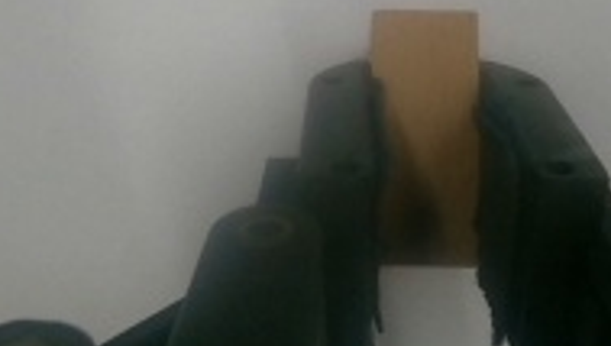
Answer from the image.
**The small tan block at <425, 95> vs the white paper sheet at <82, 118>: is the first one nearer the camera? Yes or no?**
yes

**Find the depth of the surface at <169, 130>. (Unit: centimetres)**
11.9

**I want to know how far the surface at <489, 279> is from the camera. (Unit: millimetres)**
88

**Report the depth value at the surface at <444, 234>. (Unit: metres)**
0.095

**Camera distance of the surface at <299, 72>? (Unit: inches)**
4.7

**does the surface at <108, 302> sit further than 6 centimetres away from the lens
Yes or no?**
yes

